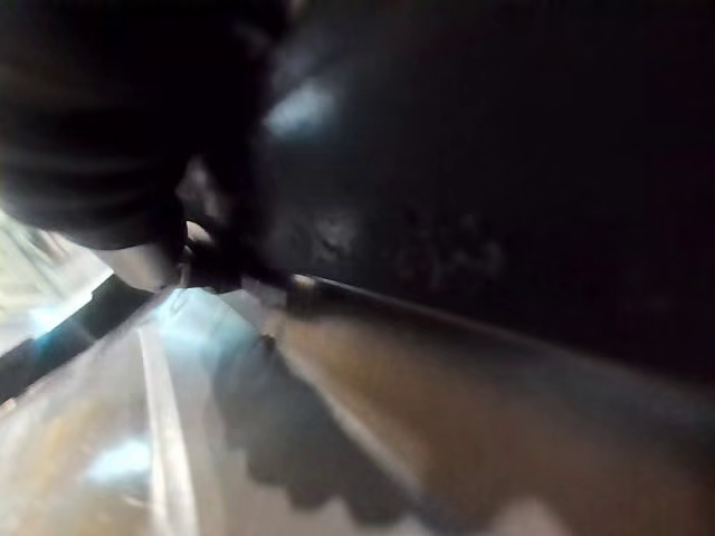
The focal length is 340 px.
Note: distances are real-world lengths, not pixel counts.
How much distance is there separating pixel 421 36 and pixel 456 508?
9.0 cm

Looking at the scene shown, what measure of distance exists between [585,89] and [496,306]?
36 mm

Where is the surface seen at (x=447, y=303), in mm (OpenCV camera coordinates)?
(23, 5, 79)

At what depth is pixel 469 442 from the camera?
7.5cm

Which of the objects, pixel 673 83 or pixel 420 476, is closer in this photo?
pixel 673 83

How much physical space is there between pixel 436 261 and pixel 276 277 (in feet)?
0.195

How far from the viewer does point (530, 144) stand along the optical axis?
0.179ft

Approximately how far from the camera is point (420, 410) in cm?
8.3

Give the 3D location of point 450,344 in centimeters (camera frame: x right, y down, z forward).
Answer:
(2.4, 1.5, 8.0)

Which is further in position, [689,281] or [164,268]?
[164,268]

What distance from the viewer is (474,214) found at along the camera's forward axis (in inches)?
2.75

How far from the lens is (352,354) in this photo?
94 millimetres

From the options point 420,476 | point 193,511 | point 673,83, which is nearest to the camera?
point 673,83

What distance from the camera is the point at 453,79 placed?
6.1 centimetres

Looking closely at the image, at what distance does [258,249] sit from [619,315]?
0.100 m

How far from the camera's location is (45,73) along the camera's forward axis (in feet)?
0.141

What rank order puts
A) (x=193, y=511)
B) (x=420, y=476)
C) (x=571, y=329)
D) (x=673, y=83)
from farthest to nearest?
(x=193, y=511)
(x=420, y=476)
(x=571, y=329)
(x=673, y=83)

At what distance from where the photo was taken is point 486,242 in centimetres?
6.8

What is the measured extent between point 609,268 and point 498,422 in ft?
0.127

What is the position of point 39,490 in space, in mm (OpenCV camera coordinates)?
(-145, 100, 156)

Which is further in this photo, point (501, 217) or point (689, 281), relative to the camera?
point (501, 217)

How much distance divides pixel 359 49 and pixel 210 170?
0.059 metres

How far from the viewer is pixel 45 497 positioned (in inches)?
5.86
